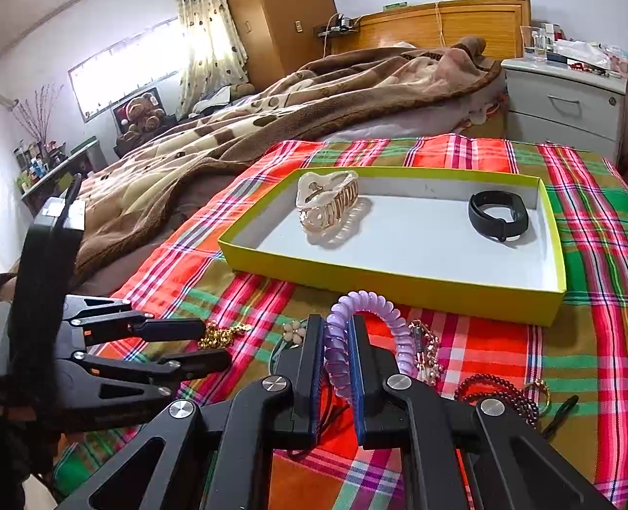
(1) How far back from the lens is pixel column 211, row 287? No need to be exact.
Solution: Approximately 11 inches.
(2) If I'm looking through this camera, how far away is pixel column 228, row 420? No need to be exact.
Solution: The camera is 3 inches from pixel column 228, row 420.
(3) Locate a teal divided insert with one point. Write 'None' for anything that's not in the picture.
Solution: None
